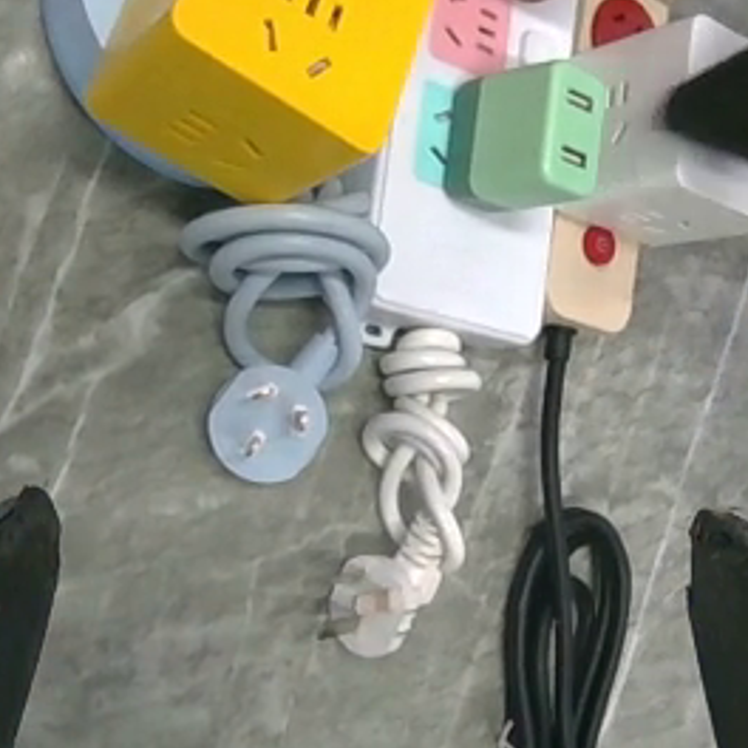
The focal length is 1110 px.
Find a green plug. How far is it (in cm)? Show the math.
Position in the image: (525, 134)
Opposite edges: (451, 136), (602, 136)
Size in pixels = 602 - 451 = 151 px
Actual size ≈ 4.9 cm
Depth = focal length * actual size / size in pixels = 1110 * 4.9 / 151 = 36.0 cm
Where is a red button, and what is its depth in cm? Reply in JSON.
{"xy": [602, 247], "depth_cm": 41.5}
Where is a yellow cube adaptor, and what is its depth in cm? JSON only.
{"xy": [262, 49], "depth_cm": 25.2}
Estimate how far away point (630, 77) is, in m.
0.375
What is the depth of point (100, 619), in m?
0.329
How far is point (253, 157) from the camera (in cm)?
28.1
